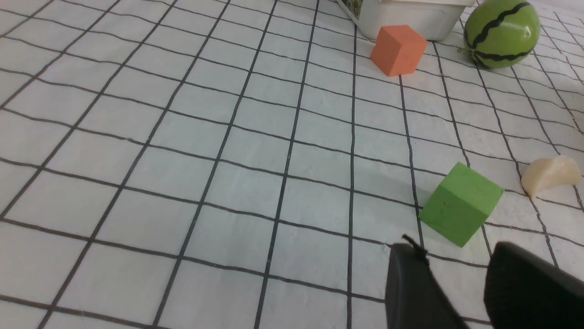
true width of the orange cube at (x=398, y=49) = 49 mm
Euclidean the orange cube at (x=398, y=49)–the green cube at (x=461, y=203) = 191 mm
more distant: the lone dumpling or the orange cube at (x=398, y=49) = the orange cube
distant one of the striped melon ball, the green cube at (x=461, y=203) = the striped melon ball
